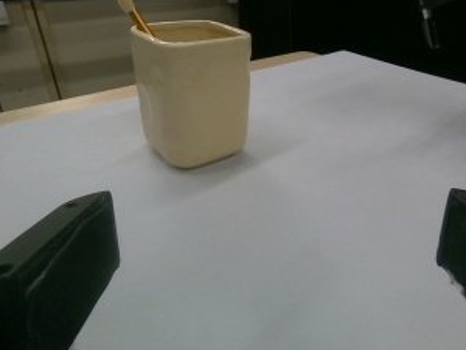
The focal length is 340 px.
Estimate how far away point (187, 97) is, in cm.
25.9
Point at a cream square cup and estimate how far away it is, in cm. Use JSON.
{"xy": [191, 75], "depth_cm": 25.2}
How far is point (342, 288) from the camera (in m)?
0.20
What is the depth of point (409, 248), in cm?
23.5
